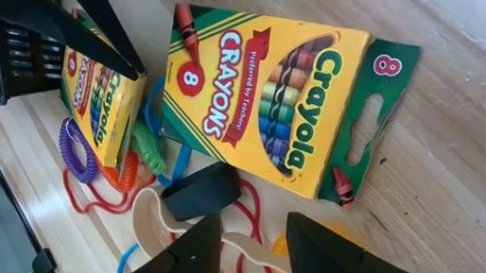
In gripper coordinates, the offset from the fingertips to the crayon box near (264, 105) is 0.3 in right, 1.4 in up and 1.8 in forward.
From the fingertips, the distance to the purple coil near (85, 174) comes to 7.7 in.
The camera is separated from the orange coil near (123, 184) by 8.7 in.
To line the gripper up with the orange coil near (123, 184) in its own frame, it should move 3.3 in left and 1.2 in down.
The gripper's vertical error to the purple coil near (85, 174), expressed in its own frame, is 1.4 in down.
